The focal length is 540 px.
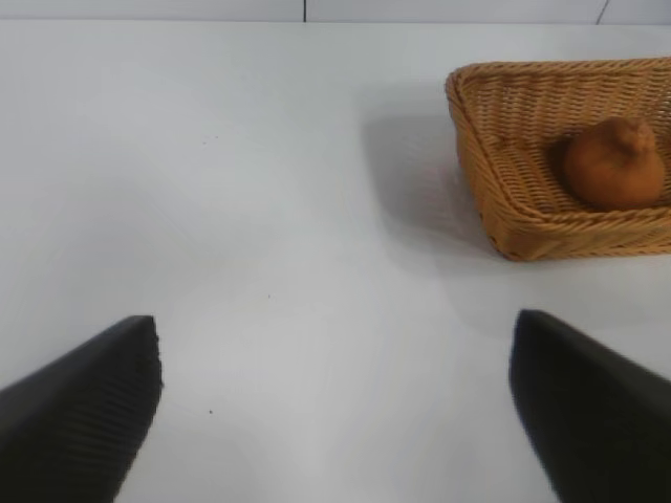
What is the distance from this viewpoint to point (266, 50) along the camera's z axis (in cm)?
63.0

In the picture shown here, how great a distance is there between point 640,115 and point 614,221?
224 mm

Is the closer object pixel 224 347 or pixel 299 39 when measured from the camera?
pixel 224 347

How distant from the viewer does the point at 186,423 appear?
36.0 centimetres

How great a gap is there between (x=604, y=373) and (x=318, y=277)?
357 mm

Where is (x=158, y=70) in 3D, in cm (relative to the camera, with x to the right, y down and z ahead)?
(-20.0, -18.2, 59.4)

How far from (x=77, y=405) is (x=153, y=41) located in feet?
2.047

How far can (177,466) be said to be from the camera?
34.3 cm

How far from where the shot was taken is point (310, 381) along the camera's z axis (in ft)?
1.261

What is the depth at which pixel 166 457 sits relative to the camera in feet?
1.135

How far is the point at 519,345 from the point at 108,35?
2.137 ft

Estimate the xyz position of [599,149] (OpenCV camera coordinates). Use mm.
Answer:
(222, -76, 472)

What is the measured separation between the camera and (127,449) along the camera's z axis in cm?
10.0

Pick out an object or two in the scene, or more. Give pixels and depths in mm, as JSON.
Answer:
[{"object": "basket", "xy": [525, 225], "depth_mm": 368}, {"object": "orange", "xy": [614, 162], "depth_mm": 465}]

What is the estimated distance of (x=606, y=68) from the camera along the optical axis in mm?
494

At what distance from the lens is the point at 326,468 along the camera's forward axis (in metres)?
0.348

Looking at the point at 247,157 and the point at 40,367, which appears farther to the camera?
the point at 247,157

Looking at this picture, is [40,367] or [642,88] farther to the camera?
[642,88]
